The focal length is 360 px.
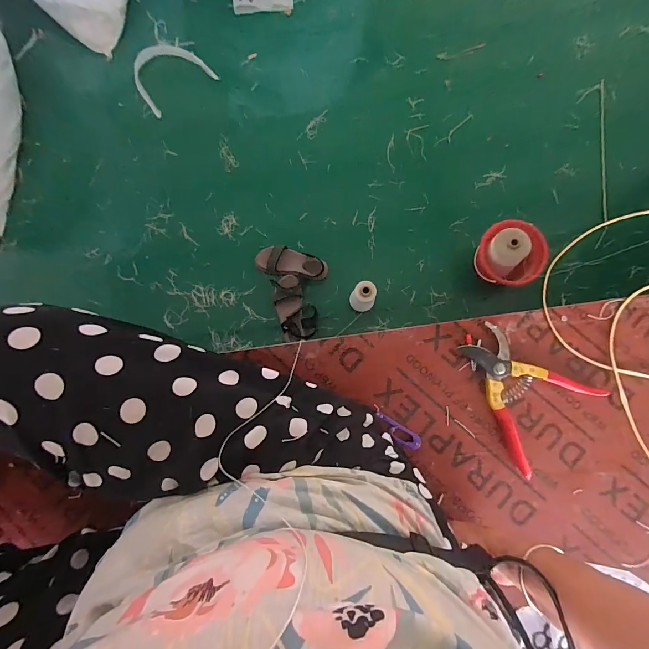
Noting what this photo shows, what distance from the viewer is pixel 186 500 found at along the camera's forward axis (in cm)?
28.9

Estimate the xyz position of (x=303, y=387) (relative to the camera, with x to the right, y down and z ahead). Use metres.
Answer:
(-0.022, 0.066, 0.373)

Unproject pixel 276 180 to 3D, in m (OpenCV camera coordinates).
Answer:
(-0.167, -0.498, 1.235)

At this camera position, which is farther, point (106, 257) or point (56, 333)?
point (106, 257)

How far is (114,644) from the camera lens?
0.154 metres

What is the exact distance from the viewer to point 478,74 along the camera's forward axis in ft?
4.156

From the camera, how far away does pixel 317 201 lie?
3.982 feet

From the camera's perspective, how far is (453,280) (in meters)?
1.192

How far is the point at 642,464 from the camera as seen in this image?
46.9 centimetres

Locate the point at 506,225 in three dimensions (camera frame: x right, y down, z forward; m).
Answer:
(0.542, -0.296, 1.065)

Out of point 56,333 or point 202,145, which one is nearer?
point 56,333

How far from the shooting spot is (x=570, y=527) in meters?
0.468

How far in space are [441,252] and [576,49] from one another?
80.3cm

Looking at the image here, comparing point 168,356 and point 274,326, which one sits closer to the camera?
point 168,356

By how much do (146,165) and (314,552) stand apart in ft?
4.579

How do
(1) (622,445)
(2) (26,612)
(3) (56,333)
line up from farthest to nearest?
(1) (622,445), (2) (26,612), (3) (56,333)

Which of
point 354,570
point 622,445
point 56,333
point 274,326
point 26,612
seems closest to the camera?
point 354,570

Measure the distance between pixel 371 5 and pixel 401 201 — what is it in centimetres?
71.1

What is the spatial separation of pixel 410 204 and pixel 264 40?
2.551 feet

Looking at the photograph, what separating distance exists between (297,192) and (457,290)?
2.079 ft

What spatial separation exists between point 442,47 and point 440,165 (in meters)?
0.445

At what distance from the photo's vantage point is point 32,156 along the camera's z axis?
1.269m

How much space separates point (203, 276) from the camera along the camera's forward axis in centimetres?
121.3
